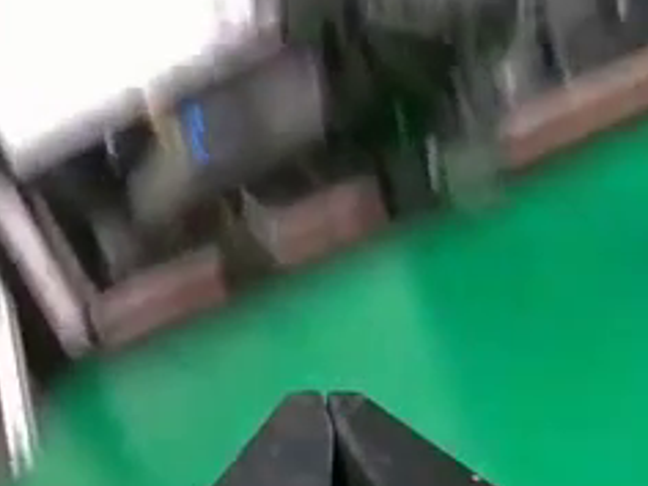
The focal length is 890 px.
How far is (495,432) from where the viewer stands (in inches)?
17.29

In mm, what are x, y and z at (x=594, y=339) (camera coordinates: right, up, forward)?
(141, -51, 480)

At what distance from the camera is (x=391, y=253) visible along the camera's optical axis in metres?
0.741

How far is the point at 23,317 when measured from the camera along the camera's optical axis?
0.807 meters

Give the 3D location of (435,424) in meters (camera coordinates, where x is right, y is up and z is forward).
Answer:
(0.057, -0.095, 0.470)

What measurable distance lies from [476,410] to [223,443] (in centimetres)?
17.0

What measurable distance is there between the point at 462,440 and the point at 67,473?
306mm

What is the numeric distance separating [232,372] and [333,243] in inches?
7.81

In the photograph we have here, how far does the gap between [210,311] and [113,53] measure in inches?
112.75

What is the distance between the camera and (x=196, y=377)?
674mm

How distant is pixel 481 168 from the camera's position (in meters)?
0.775

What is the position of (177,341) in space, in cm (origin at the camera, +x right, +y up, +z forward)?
(-12.9, -8.6, 76.7)

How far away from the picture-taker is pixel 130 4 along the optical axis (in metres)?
3.416

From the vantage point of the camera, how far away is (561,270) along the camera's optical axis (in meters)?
0.571

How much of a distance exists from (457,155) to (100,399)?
36.7cm

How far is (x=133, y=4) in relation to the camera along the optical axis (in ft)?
11.212

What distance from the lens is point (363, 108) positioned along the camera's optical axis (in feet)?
2.441
